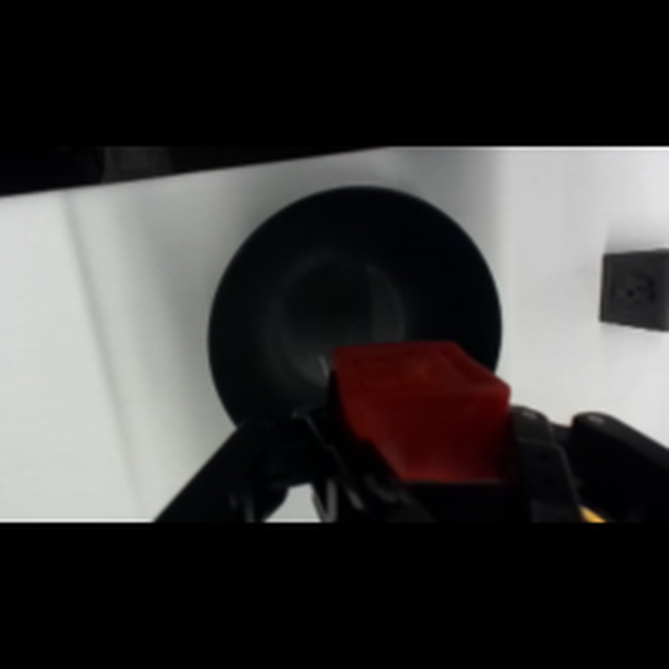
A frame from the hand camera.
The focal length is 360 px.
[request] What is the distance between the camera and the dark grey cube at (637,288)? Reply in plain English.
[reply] The distance from the camera to the dark grey cube at (637,288) is 27.2cm.
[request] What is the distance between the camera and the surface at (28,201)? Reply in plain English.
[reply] The distance from the camera to the surface at (28,201) is 23.1cm.
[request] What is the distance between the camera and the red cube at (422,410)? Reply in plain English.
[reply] The distance from the camera to the red cube at (422,410) is 10.6cm.
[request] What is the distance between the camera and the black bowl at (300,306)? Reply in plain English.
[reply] The distance from the camera to the black bowl at (300,306) is 26.3cm.
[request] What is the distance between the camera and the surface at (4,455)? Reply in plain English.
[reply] The distance from the camera to the surface at (4,455) is 25.5cm.
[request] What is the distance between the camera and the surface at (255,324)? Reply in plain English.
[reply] The distance from the camera to the surface at (255,324) is 24.9cm.
